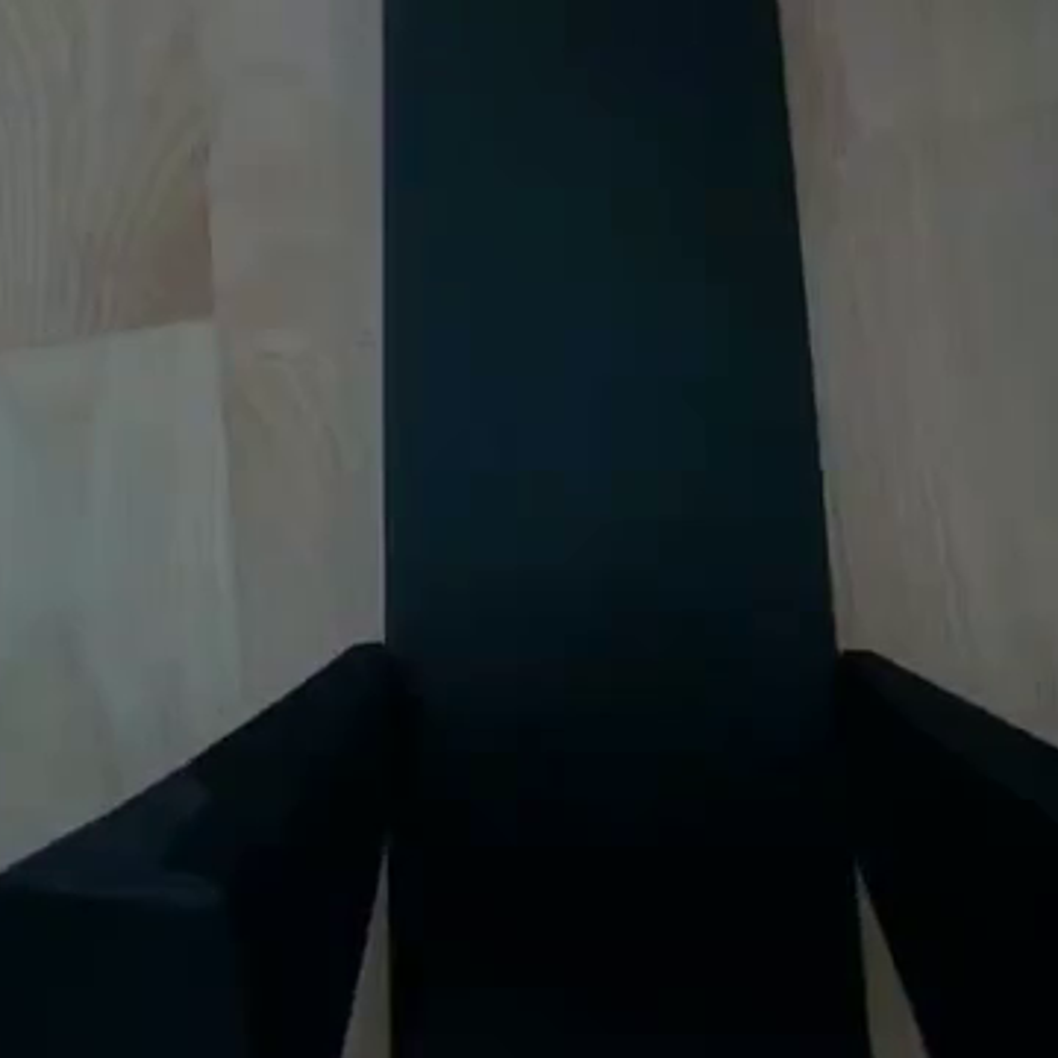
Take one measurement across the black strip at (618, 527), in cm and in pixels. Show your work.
Physical size ≈ 4.6 cm
Edge pixels: (389, 531), (821, 524)
Apparent size = √((821 − 389)² + (531 − 524)²) = 432 px
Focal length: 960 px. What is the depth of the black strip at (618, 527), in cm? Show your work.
Depth = focal length × physical size / apparent size = 960 × 4.6 / 432 = 10.2 cm
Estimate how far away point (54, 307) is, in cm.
11.4
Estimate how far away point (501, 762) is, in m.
0.097
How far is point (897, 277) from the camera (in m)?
0.110
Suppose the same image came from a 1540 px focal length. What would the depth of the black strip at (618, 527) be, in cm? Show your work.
Depth = focal length × physical size / apparent size = 1540 × 4.6 / 432 = 16.4 cm
